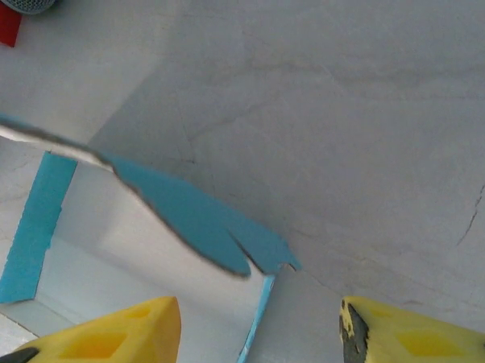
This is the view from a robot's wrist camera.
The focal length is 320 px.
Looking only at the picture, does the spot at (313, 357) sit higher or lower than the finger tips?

Lower.

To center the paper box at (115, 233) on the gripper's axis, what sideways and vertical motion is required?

11.4 centimetres to the left and 6.9 centimetres down.

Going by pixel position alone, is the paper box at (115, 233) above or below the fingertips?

Above.

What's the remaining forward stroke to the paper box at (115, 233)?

About 14.7 centimetres.

